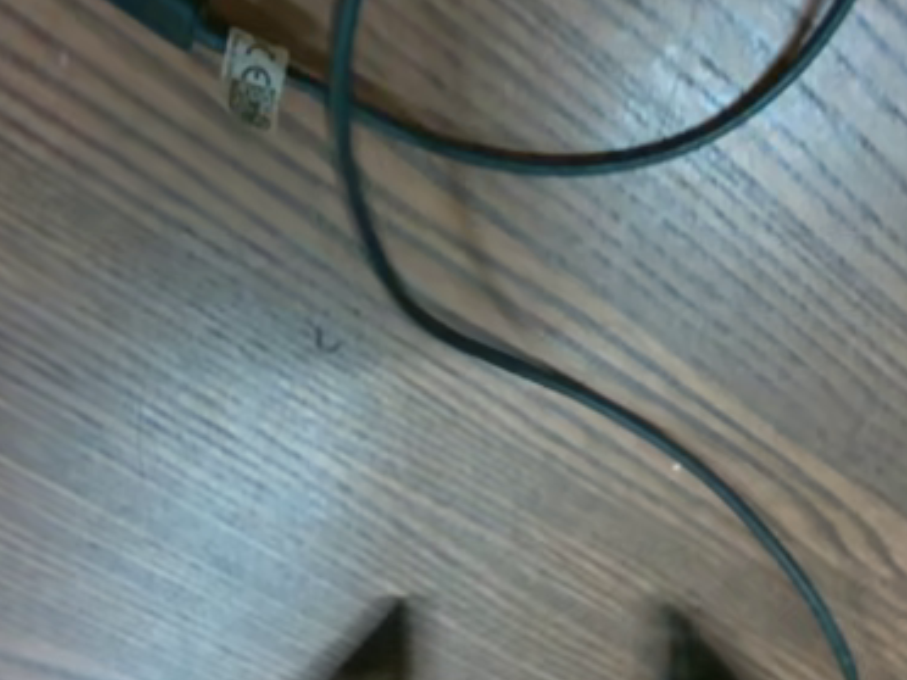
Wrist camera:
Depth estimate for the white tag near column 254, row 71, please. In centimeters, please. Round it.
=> 15
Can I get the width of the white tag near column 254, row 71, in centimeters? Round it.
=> 1
